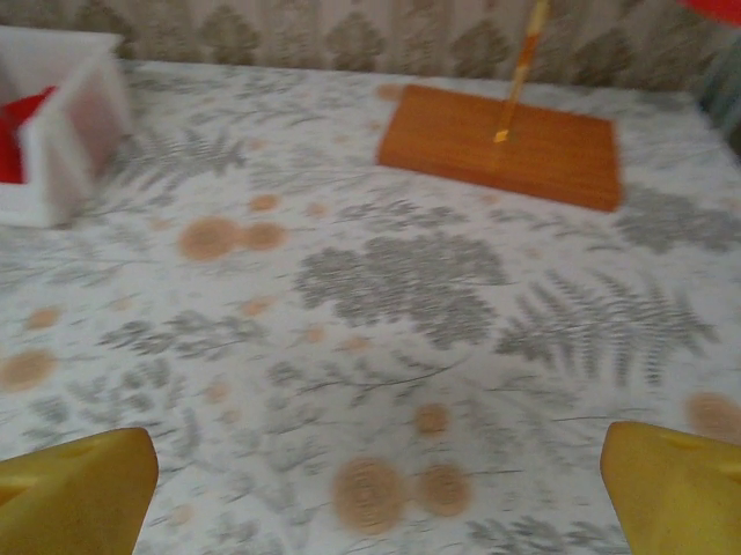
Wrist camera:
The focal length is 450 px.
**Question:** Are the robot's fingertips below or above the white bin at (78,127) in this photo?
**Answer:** Below.

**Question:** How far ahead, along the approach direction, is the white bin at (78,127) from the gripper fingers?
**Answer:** About 294 mm.

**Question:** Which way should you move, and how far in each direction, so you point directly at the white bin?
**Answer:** 227 mm to the left, 30 mm up.

